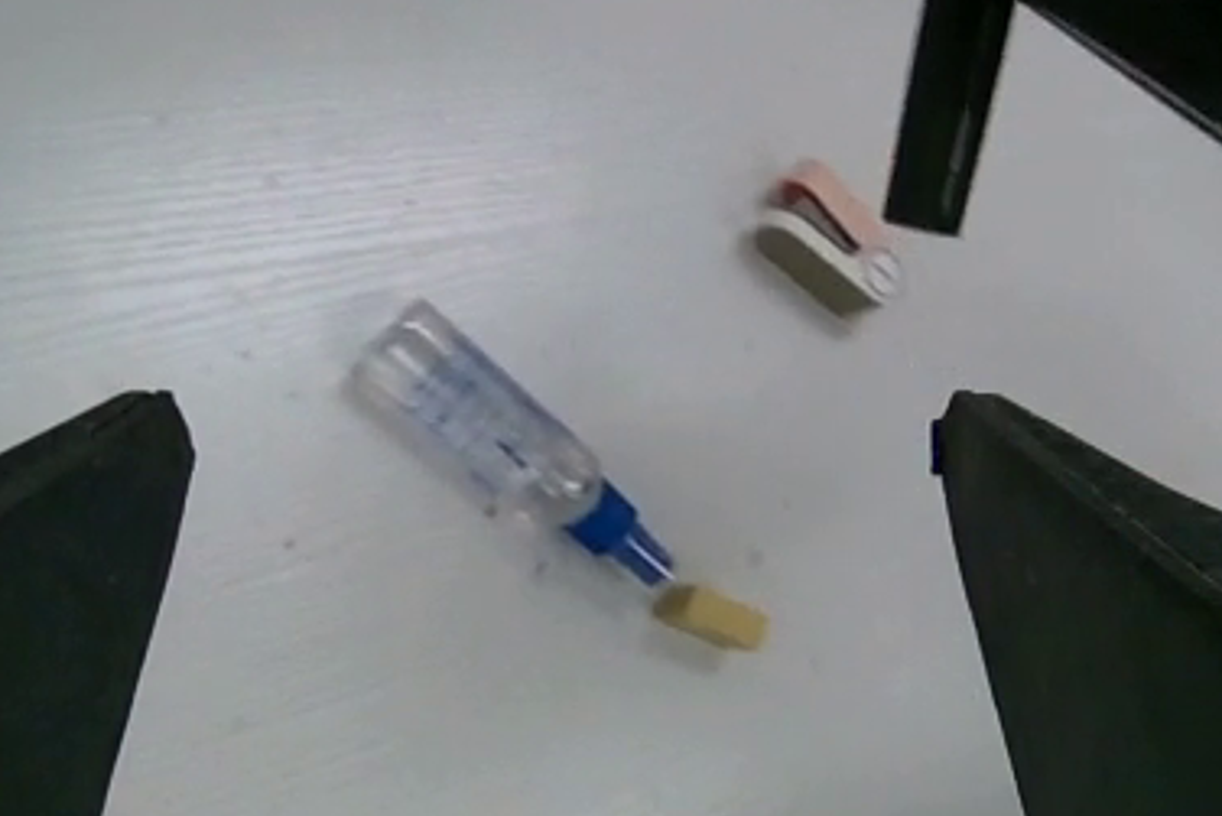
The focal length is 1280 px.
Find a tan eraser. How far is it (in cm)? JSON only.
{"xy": [690, 606], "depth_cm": 44.5}
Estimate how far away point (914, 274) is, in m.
0.56
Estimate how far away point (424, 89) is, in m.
0.47
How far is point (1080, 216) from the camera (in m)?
0.62
